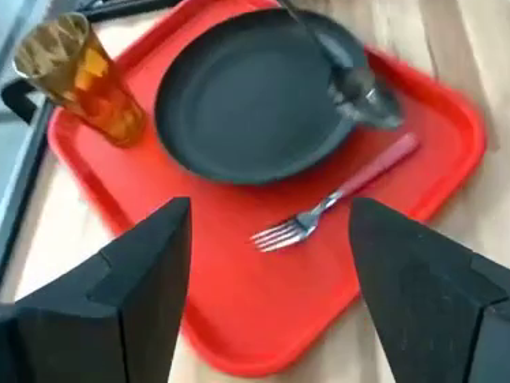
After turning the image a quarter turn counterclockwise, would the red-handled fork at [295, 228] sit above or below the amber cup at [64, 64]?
above
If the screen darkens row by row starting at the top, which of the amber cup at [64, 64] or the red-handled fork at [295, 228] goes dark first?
the amber cup
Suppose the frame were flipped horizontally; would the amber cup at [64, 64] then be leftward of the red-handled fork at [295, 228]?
no
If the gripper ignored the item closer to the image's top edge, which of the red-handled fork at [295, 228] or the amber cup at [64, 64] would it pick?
the red-handled fork
